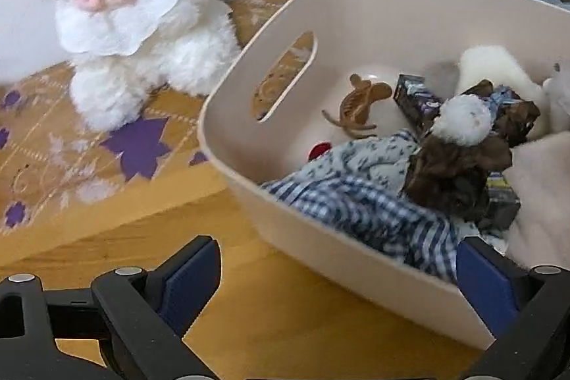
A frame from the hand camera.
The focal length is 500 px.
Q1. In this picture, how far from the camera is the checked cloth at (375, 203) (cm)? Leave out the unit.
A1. 25

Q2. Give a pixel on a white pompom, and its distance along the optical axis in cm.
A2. (463, 118), 25 centimetres

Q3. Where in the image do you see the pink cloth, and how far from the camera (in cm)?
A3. (551, 196), 26 centimetres

